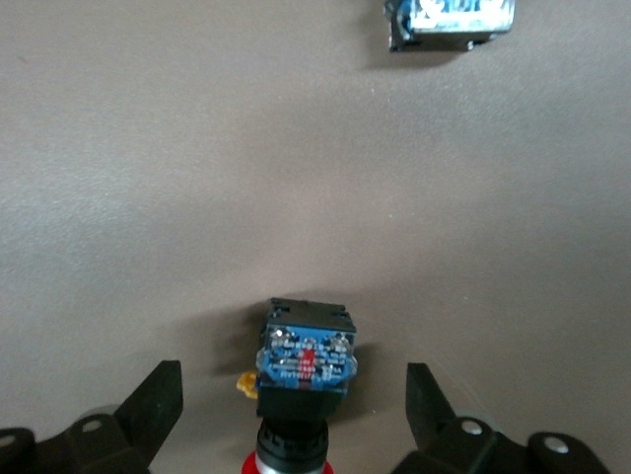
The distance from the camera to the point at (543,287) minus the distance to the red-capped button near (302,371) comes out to 3 cm.
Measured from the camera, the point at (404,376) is 17 cm away.
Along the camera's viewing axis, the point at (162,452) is 17 cm out.
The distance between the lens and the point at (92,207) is 15 cm.
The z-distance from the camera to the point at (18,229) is 15 cm.
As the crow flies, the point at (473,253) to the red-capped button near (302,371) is 9 cm.
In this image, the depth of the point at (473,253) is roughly 16 cm.
